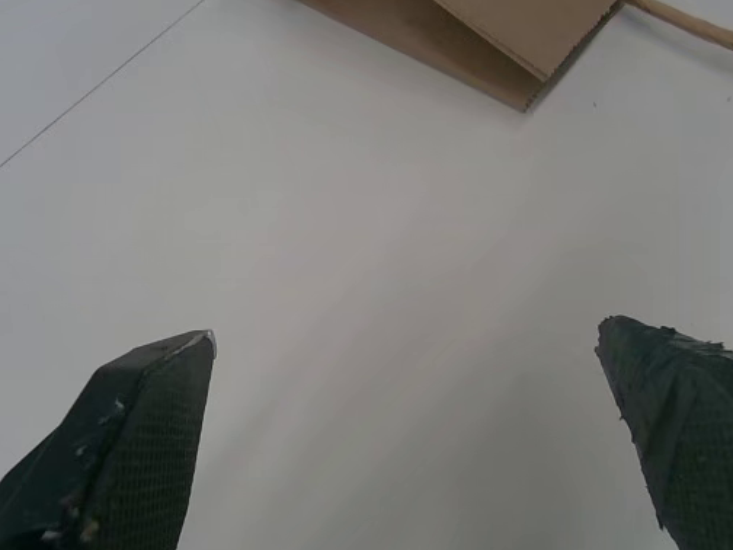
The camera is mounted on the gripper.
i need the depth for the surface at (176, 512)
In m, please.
0.080 m.
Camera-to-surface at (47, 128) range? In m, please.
0.243 m.
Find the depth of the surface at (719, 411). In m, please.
0.068 m.
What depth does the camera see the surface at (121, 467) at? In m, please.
0.063 m.
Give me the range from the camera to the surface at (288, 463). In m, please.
0.152 m.
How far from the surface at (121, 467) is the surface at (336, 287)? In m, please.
0.121 m.
